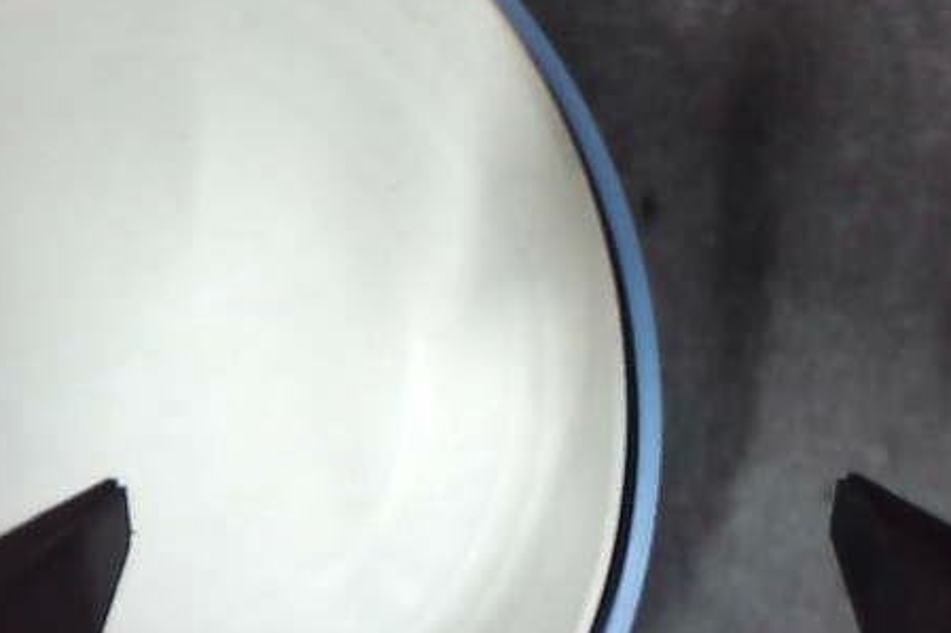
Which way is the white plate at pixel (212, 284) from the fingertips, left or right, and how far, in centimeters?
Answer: 5.6 cm to the left
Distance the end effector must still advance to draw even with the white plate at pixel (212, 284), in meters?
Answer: 0.078 m
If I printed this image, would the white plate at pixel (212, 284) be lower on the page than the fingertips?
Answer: no
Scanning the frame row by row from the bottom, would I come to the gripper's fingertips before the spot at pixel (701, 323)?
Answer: yes
